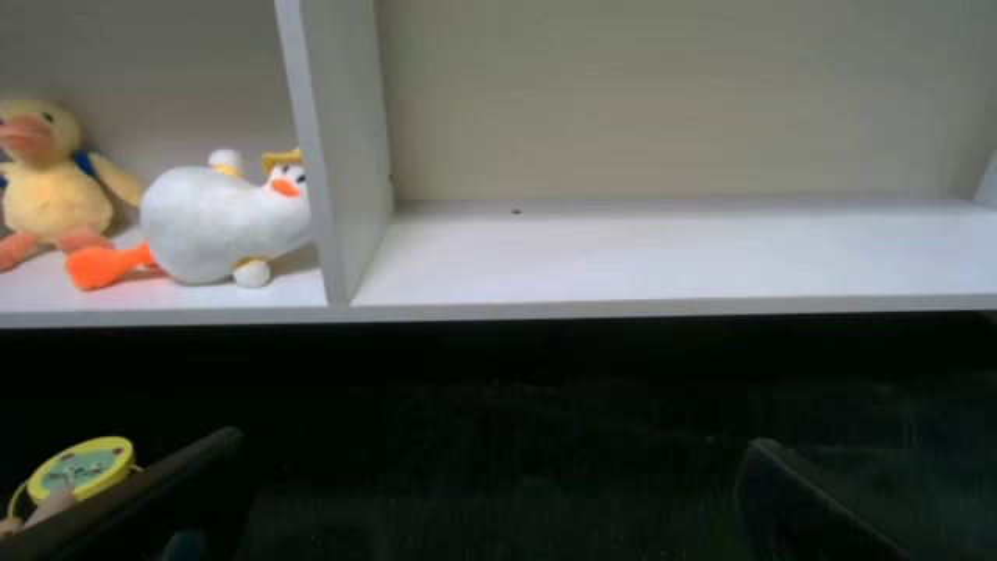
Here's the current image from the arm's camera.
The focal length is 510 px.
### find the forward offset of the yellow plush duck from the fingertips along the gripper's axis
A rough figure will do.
The axial distance from the jaws to the yellow plush duck is 28 cm.

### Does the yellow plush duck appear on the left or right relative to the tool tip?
In this image, the yellow plush duck sits on the gripper's left.

